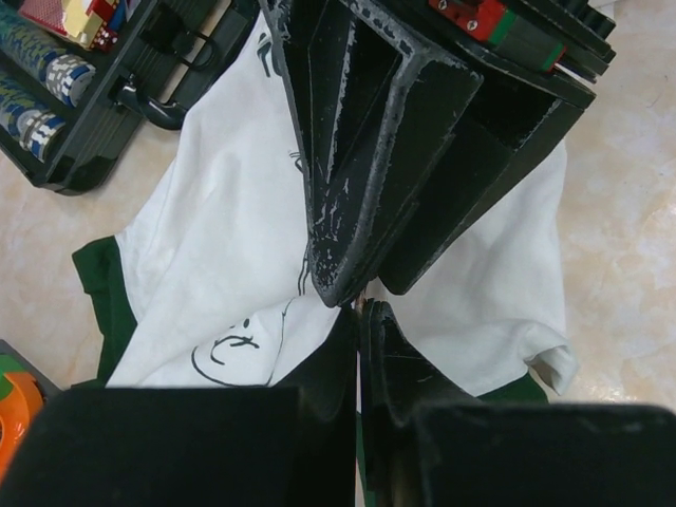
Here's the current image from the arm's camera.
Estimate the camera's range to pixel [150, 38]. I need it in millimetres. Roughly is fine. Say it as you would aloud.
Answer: Three hundred seventy-four millimetres.
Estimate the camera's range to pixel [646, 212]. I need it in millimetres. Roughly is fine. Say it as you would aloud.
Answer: Two hundred thirty-nine millimetres.
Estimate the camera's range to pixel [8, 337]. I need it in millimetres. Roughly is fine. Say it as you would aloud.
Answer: Four hundred forty-nine millimetres.
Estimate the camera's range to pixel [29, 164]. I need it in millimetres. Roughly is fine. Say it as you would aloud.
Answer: Four hundred one millimetres.
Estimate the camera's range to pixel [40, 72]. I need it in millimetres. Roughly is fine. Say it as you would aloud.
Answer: Three hundred ninety-two millimetres.
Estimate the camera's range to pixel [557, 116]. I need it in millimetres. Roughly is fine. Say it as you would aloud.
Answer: One hundred twenty-one millimetres.
